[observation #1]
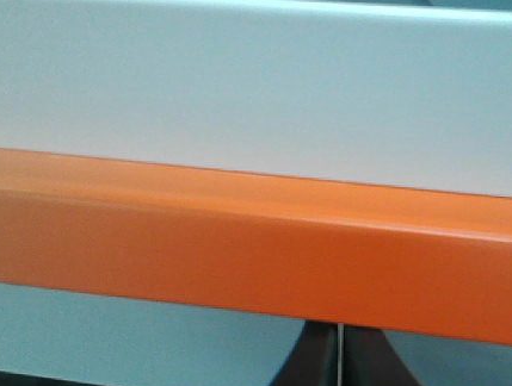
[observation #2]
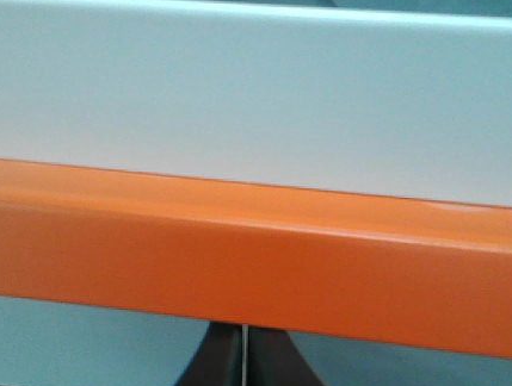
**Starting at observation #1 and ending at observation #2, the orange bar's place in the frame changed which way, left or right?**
left

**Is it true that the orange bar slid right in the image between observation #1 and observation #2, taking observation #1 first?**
no

